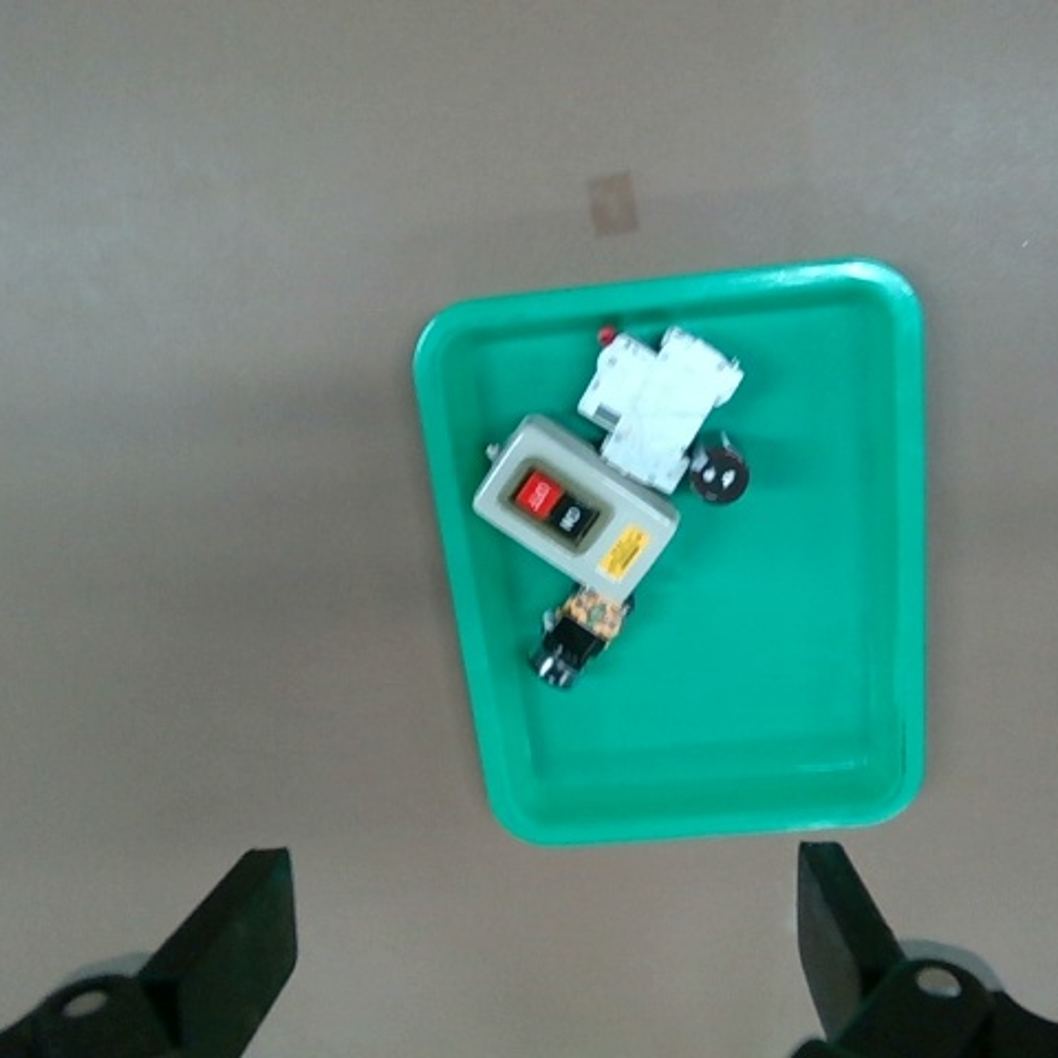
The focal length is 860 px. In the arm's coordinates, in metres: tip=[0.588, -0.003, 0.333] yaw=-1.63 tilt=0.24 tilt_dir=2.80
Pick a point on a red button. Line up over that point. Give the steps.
Red button: pixel (541, 494)
Where the gripper would land: (621, 484)
Gap right in the image ≈ -0.041 m
Gap up in the image ≈ -0.003 m
Image right, in the arm's axes = (cos(yaw), sin(yaw)) = (cos(-1.63), sin(-1.63)) = (-0.059, -0.998)
Image up, in the arm's axes = (-sin(yaw), cos(yaw)) = (0.998, -0.059)
Move = gap right · image right + gap up · image up = -0.041 · (-0.059, -0.998) + (-0.003) · (0.998, -0.059) = (-0.001, 0.041) m
New position = tip + move = (0.588, -0.003) + (-0.001, 0.041) = (0.587, 0.038) m
Distance to move = √((-0.001)² + 0.041²) = 0.041 m
Lined up already (within 0.02 m)? 0.041 ≥ 0.02, so no
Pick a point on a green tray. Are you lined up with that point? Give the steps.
Green tray: pixel (757, 699)
Where the gripper would land: (621, 484)
Gap right in the image ≈ 0.080 m
Gap up in the image ≈ -0.149 m
Image right, in the arm's axes = (cos(yaw), sin(yaw)) = (cos(-1.63), sin(-1.63)) = (-0.059, -0.998)
Image up, in the arm's axes = (-sin(yaw), cos(yaw)) = (0.998, -0.059)
Move = gap right · image right + gap up · image up = 0.080 · (-0.059, -0.998) + (-0.149) · (0.998, -0.059) = (-0.153, -0.071) m
New position = tip + move = (0.588, -0.003) + (-0.153, -0.071) = (0.435, -0.074) m
Distance to move = √((-0.153)² + (-0.071)²) = 0.169 m
Lined up (within 0.02 m)? 0.169 ≥ 0.02, so no
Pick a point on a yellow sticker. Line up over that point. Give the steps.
Yellow sticker: pixel (633, 538)
Where the gripper would land: (621, 484)
Gap right in the image ≈ 0.007 m
Gap up in the image ≈ -0.029 m
Image right, in the arm's axes = (cos(yaw), sin(yaw)) = (cos(-1.63), sin(-1.63)) = (-0.059, -0.998)
Image up, in the arm's axes = (-sin(yaw), cos(yaw)) = (0.998, -0.059)
Move = gap right · image right + gap up · image up = 0.007 · (-0.059, -0.998) + (-0.029) · (0.998, -0.059) = (-0.029, -0.005) m
New position = tip + move = (0.588, -0.003) + (-0.029, -0.005) = (0.559, -0.008) m
Distance to move = √((-0.029)² + (-0.005)²) = 0.029 m
Lined up already (within 0.02 m)? 0.029 ≥ 0.02, so no
